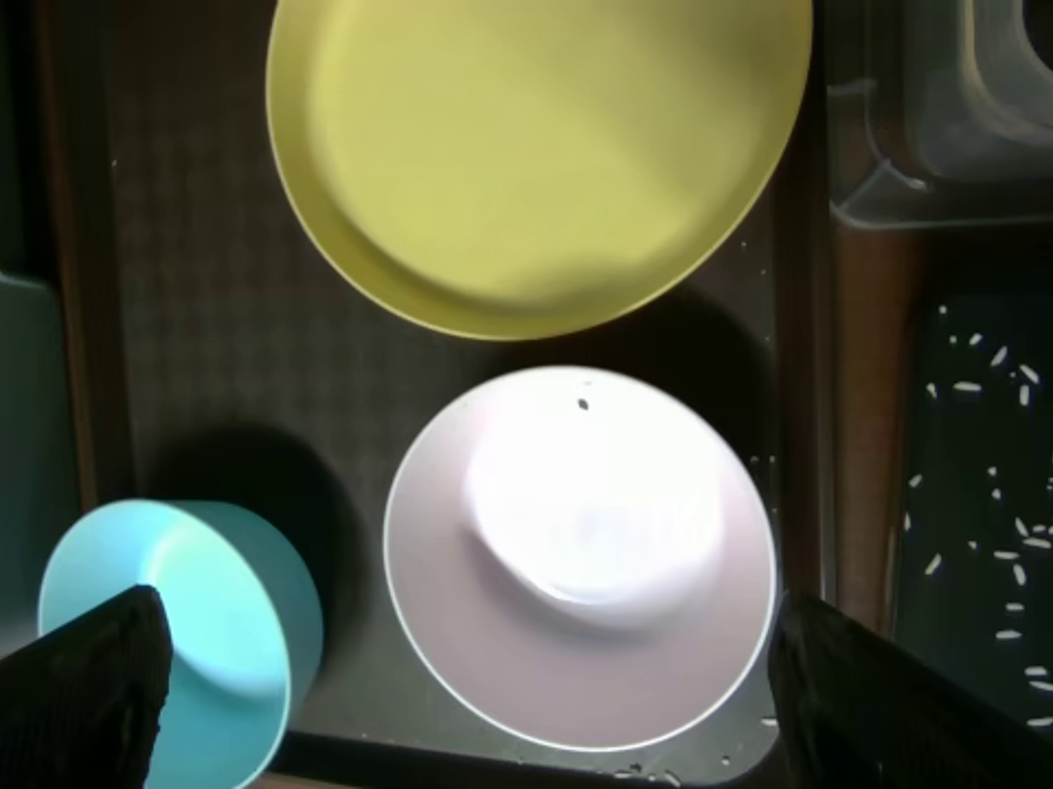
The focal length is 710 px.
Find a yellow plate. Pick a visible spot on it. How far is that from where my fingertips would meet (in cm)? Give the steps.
Where the fingertips would meet: at (459, 652), depth ≈ 9.5 cm
Yellow plate: at (527, 143), depth ≈ 25.5 cm
Forward = object depth − fingertip depth = 25.5 − 9.5 = 16.0 cm
Right of the fingertips ≈ 2.4 cm
Down from the fingertips ≈ -12.4 cm
Distance = √(forward² + right² + down²) = √(16.0² + 2.4² + (-12.4)²) = 20.4 cm
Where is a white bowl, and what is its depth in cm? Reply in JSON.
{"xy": [582, 570], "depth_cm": 26.0}
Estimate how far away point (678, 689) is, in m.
0.221
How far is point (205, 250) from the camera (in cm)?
30.3
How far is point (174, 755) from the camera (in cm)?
29.2
